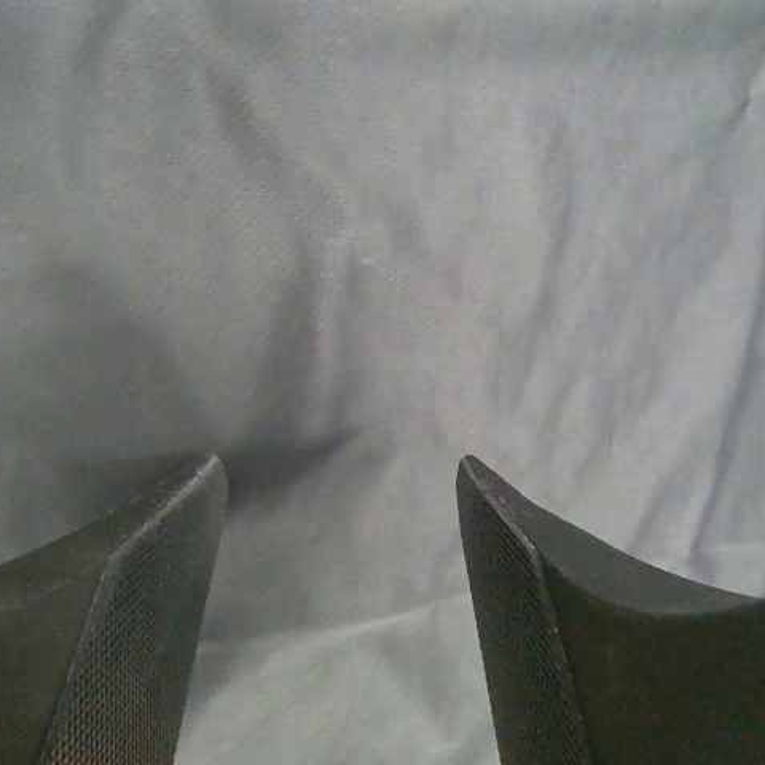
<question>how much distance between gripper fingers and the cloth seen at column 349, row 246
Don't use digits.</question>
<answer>five centimetres</answer>
